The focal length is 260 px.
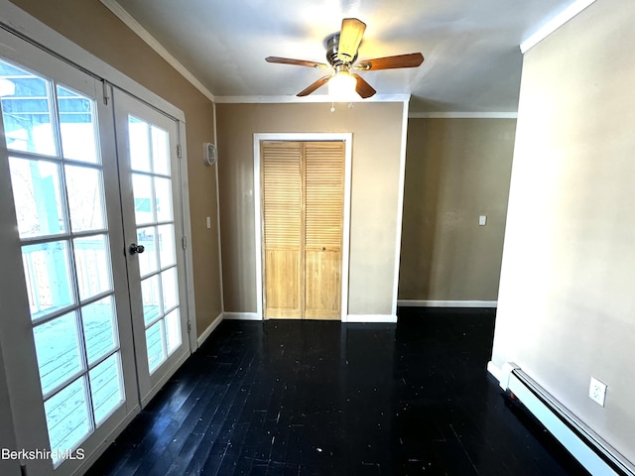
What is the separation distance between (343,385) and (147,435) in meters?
1.26

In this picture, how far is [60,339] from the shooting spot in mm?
1151

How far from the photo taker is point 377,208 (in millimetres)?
2750

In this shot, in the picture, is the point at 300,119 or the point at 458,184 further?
the point at 458,184

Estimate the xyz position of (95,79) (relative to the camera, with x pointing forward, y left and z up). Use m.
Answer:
(1.29, 1.11, 0.79)

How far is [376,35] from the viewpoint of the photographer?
1.62 metres

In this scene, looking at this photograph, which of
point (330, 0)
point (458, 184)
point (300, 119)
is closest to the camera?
point (330, 0)

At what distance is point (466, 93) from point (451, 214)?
1334mm

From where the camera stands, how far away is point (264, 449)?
142cm

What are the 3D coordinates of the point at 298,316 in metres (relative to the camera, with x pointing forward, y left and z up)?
(2.97, 0.22, -0.91)

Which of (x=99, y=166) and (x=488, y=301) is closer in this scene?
(x=99, y=166)

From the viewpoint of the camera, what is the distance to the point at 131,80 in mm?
1511

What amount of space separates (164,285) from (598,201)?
2.66 m

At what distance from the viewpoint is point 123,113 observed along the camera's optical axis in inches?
57.4

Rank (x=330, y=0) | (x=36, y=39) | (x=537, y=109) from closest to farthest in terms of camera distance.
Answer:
(x=36, y=39), (x=330, y=0), (x=537, y=109)

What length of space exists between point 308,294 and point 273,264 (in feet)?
1.71

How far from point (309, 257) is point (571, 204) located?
212cm

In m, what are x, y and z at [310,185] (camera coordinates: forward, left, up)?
(2.75, 0.08, 0.56)

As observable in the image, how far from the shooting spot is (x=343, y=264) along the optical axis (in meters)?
2.82

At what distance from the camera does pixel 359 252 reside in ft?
9.24

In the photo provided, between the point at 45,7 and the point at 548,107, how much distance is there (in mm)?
2590

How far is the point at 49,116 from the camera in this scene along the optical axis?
1090 mm
